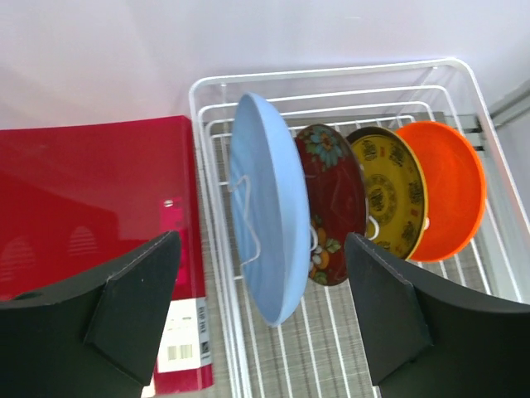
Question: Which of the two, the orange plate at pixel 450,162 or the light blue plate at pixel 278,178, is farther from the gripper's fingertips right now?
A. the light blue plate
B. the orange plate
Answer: B

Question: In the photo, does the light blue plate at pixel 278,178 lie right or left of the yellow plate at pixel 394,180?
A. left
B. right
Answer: A

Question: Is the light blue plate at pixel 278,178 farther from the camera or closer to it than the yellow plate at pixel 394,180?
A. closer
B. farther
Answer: A

